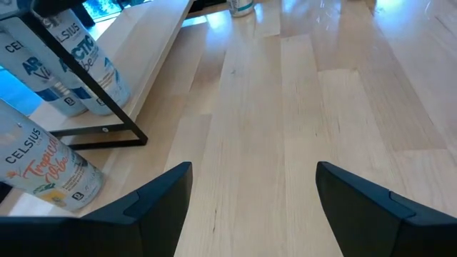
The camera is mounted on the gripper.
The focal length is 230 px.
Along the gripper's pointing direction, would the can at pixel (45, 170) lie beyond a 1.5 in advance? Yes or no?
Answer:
Yes
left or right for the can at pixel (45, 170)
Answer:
Left
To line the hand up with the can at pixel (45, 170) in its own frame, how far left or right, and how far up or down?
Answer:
7.4 in to the left; 2.2 in down
